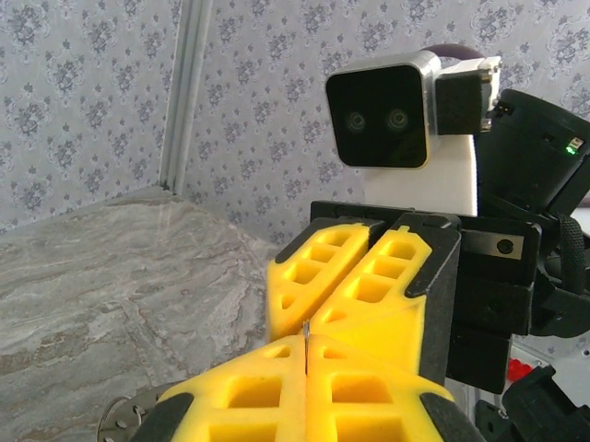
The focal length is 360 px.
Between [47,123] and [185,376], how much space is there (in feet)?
1.484

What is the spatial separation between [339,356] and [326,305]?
27mm

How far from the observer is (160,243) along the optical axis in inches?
25.05

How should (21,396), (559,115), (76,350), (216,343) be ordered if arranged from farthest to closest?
(216,343)
(76,350)
(21,396)
(559,115)

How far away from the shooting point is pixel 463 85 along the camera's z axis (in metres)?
0.130

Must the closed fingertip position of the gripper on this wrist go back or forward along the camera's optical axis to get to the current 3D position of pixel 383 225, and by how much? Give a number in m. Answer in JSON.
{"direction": "forward", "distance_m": 0.059}

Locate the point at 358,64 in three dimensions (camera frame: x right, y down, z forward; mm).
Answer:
(24, -63, 145)

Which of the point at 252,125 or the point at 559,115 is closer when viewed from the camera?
the point at 559,115

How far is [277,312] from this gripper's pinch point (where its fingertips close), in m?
0.018

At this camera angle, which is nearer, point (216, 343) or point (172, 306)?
point (216, 343)

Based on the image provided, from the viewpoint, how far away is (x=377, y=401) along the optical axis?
0.234 feet

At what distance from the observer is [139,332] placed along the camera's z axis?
1.507 ft

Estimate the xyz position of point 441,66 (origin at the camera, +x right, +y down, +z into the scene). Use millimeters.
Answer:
(53, -58, 135)

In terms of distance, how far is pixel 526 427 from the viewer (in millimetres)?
370

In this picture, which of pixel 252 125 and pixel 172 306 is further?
pixel 252 125

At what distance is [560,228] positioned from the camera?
204 mm

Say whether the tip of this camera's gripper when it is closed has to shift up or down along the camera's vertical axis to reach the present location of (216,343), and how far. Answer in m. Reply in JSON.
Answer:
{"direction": "down", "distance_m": 0.128}

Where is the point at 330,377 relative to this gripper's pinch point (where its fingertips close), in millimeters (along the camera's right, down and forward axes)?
(5, -5, -23)

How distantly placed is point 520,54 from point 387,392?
2.159ft

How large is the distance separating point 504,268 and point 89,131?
700 millimetres

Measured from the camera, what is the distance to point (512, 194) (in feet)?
0.632

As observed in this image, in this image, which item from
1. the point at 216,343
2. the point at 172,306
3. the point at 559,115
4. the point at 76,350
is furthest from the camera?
the point at 172,306

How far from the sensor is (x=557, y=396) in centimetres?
36.1

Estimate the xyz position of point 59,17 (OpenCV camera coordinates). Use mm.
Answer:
(-348, -297, 519)

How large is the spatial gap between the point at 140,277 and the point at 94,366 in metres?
0.164

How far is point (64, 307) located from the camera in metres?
0.459
